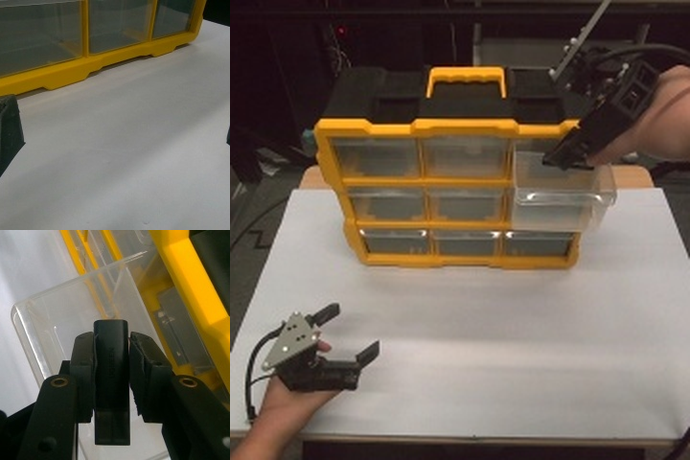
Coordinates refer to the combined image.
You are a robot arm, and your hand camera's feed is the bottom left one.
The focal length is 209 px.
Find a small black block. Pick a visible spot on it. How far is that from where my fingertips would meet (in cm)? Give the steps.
Where the fingertips would meet: at (111, 356), depth ≈ 11.2 cm
Small black block: at (111, 374), depth ≈ 9.7 cm
Ahead = object depth − fingertip depth = 9.7 − 11.2 = -1.5 cm
Right of the fingertips ≈ -0.1 cm
Down from the fingertips ≈ 0.7 cm
Straight-line distance = √(ahead² + right² + down²) = √((-1.5)² + (-0.1)² + 0.7²) = 1.7 cm
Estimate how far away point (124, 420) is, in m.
0.094
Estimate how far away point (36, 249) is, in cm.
43.3
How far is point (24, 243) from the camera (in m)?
0.433
